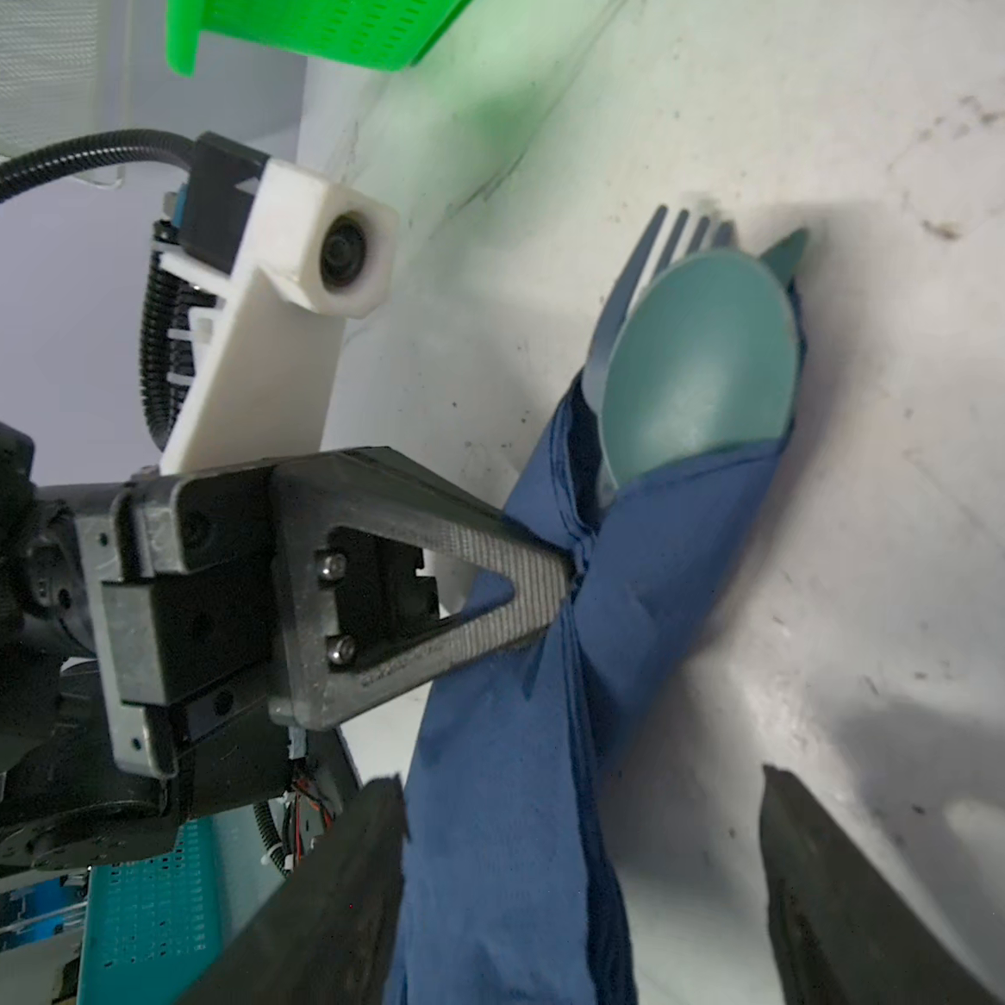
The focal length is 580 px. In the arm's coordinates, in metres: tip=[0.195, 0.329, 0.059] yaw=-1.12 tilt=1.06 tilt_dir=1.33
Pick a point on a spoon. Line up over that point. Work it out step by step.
Spoon: at (697, 365)
Where the gripper would land: (738, 747)
Error right in the image ≈ 0.010 m (measured parallel to the ground, though from here the point appears left of the landing spot)
Error up in the image ≈ 0.071 m
Image right, in the arm's axes = (cos(yaw), sin(yaw)) = (cos(-1.12), sin(-1.12)) = (0.436, -0.900)
Image up, in the arm's axes = (-sin(yaw), cos(yaw)) = (0.900, 0.436)
Move = error right * image right + error up * image up = 0.010 * (0.436, -0.900) + 0.071 * (0.900, 0.436) = (0.068, 0.022) m
New position = tip + move = (0.195, 0.329) + (0.068, 0.022) = (0.263, 0.351) m
Distance to move = sqrt(0.068^2 + 0.022^2) = 0.071 m
Lined up before moving (within 0.02 m)? 0.071 >= 0.02, so no
